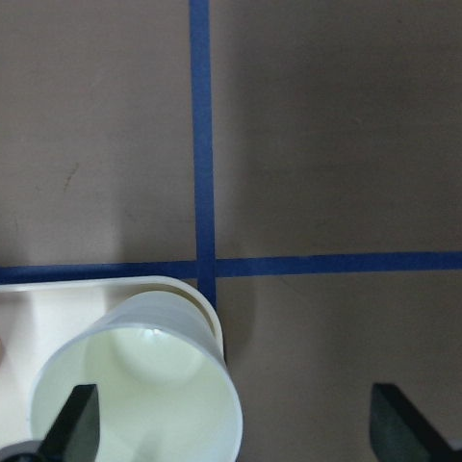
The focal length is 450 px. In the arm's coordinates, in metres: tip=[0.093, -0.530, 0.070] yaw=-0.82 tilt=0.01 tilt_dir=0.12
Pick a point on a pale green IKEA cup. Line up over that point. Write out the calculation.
Pale green IKEA cup: at (136, 386)
Where the gripper would land: (227, 323)
Gap right in the image ≈ -0.050 m
Gap up in the image ≈ -0.034 m
Image right, in the arm's axes = (cos(yaw), sin(yaw)) = (cos(-0.82), sin(-0.82)) = (0.682, -0.731)
Image up, in the arm's axes = (-sin(yaw), cos(yaw)) = (0.731, 0.682)
Move = gap right · image right + gap up · image up = -0.050 · (0.682, -0.731) + (-0.034) · (0.731, 0.682) = (-0.059, 0.013) m
New position = tip + move = (0.093, -0.530) + (-0.059, 0.013) = (0.034, -0.517) m
Length of the move = √((-0.059)² + 0.013²) = 0.060 m
Already lined up (within 0.02 m)? 0.060 ≥ 0.02, so no
